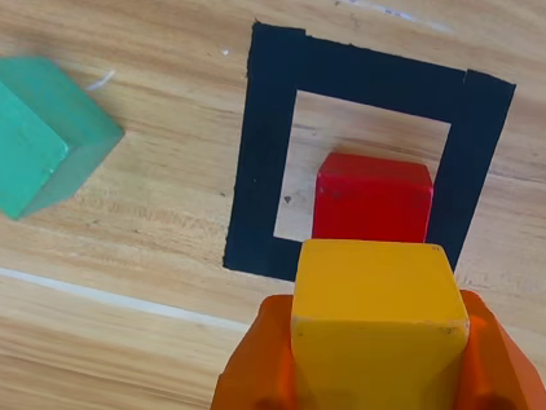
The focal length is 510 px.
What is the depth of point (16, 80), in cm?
17.3
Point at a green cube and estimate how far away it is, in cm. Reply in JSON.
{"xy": [20, 131], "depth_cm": 17.2}
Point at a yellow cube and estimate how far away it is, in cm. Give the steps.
Position in the image: (379, 314)
Edge pixels: (291, 334), (465, 340)
Apparent span = √((465 - 291)² + (340 - 334)²) = 174 px
Physical span ≈ 3.9 cm
Depth = focal length × physical span / apparent span = 510 × 3.9 / 174 = 11.4 cm
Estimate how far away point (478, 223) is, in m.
0.22
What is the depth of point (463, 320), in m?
0.11
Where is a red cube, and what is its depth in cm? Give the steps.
Position in the image: (370, 198)
Edge pixels: (316, 194), (431, 204)
Apparent span = √((431 - 316)² + (204 - 194)²) = 115 px
Physical span ≈ 3.9 cm
Depth = focal length × physical span / apparent span = 510 × 3.9 / 115 = 17.3 cm
